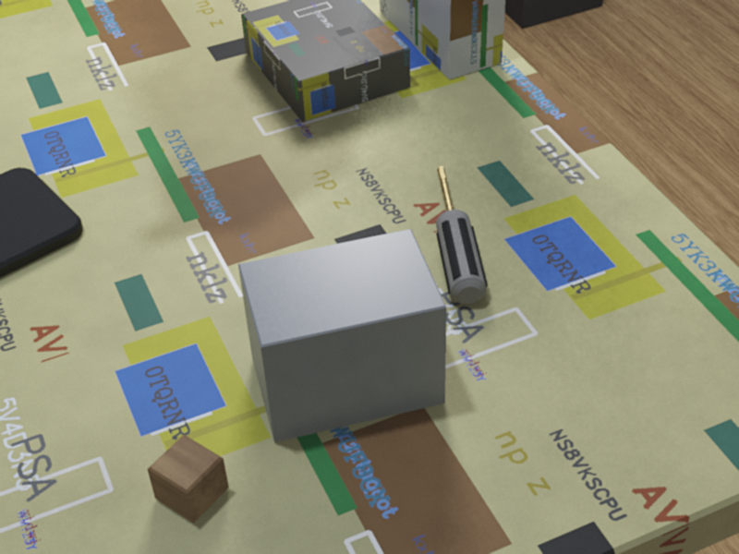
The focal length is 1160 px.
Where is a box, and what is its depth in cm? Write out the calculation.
Location: (325, 54)
Edge pixels: (261, 71), (391, 29)
Size in pixels = sqrt((391 - 261)^2 + (71 - 29)^2) = 137 px
Real size: about 8.0 cm
Depth = focal length * real size / size in pixels = 1160 * 8.0 / 137 = 67.7 cm
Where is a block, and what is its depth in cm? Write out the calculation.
Location: (345, 333)
Edge pixels: (331, 246), (367, 420)
Size in pixels = sqrt((367 - 331)^2 + (420 - 246)^2) = 178 px
Real size: about 7.6 cm
Depth = focal length * real size / size in pixels = 1160 * 7.6 / 178 = 49.5 cm
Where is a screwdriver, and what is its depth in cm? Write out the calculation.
Location: (459, 250)
Edge pixels: (437, 238), (474, 230)
Size in pixels = sqrt((474 - 437)^2 + (238 - 230)^2) = 38 px
Real size: about 1.8 cm
Depth = focal length * real size / size in pixels = 1160 * 1.8 / 38 = 54.9 cm
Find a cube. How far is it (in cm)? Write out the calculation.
Location: (188, 478)
Edge pixels: (164, 453), (214, 503)
Size in pixels = sqrt((214 - 164)^2 + (503 - 453)^2) = 71 px
Real size: about 2.8 cm
Depth = focal length * real size / size in pixels = 1160 * 2.8 / 71 = 45.7 cm
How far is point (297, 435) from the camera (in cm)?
48.9
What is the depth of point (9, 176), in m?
0.614
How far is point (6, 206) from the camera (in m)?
0.596
